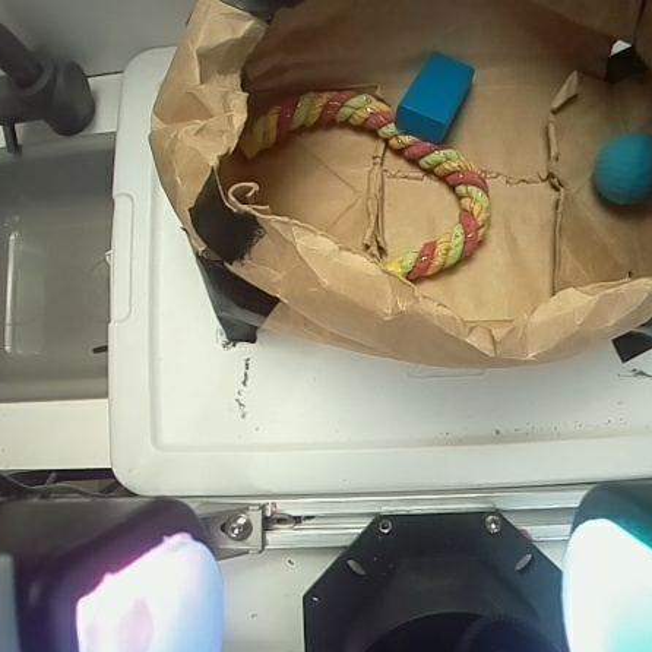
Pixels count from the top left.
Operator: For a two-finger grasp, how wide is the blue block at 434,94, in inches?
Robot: Roughly 1.2 inches.
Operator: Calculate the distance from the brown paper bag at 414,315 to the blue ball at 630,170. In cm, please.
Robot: Roughly 18.2 centimetres.
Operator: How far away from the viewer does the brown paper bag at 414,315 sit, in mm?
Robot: Roughly 163 millimetres.
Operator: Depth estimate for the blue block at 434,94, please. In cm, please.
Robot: Roughly 27.2 centimetres.
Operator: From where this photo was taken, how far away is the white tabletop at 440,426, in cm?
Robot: Roughly 27.9 centimetres.
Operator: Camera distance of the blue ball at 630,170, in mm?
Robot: Roughly 258 millimetres.
